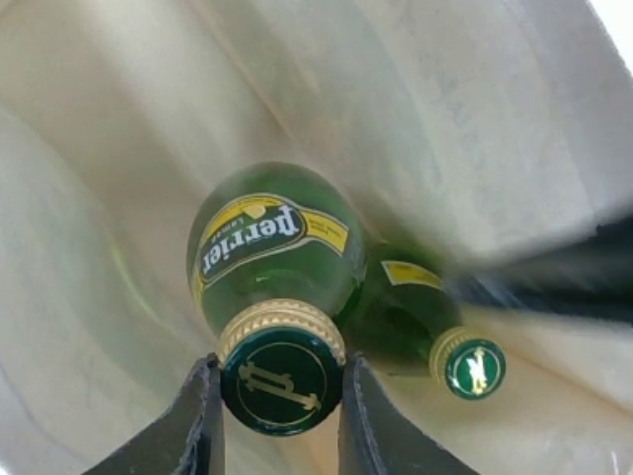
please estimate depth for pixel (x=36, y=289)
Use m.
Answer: Around 0.213 m
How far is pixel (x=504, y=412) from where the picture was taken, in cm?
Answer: Around 26.9 cm
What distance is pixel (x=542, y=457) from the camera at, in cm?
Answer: Around 23.6 cm
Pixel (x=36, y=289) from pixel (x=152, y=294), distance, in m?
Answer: Around 0.143 m
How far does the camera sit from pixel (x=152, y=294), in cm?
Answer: Around 35.5 cm
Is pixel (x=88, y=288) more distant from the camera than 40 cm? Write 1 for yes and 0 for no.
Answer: 0
